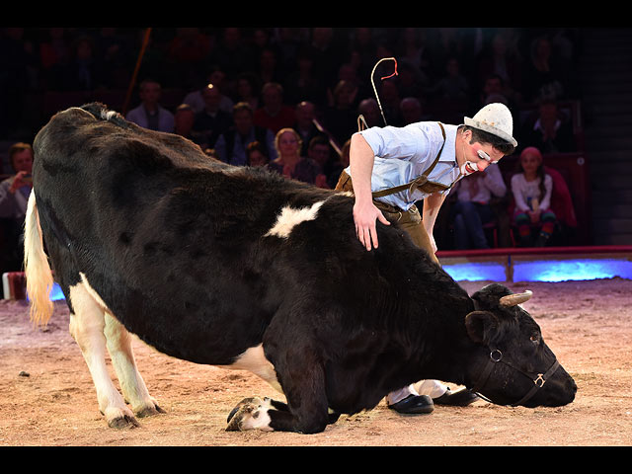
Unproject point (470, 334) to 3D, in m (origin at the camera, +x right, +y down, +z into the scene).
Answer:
(0.73, 0.46, 4.09)

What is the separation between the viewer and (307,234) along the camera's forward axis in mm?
4160

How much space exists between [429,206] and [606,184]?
27.2ft

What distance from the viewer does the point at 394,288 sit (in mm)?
4148

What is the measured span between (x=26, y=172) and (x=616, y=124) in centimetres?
905

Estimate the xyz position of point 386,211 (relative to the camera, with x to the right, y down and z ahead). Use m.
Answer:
(0.37, -0.13, 4.57)

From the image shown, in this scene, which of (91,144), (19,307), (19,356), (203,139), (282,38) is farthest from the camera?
(282,38)

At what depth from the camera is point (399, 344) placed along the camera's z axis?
13.6ft

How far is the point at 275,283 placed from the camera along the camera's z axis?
162 inches

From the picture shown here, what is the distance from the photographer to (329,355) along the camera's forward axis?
400 cm

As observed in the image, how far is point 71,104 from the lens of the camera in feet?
40.1

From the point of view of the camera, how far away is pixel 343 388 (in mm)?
4070

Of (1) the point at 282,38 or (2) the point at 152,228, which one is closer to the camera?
(2) the point at 152,228

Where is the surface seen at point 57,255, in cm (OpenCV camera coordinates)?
(-150, 11, 502)

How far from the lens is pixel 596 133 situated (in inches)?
534

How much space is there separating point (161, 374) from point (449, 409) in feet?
6.98

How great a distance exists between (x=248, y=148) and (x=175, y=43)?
3.98 metres

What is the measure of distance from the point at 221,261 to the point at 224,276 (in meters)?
0.08

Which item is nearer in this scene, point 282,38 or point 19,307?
point 19,307

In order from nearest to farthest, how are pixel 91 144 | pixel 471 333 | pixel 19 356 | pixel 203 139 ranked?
pixel 471 333, pixel 91 144, pixel 19 356, pixel 203 139

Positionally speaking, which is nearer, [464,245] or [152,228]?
[152,228]

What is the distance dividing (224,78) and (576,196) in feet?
17.5

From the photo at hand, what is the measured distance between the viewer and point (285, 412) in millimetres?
4164
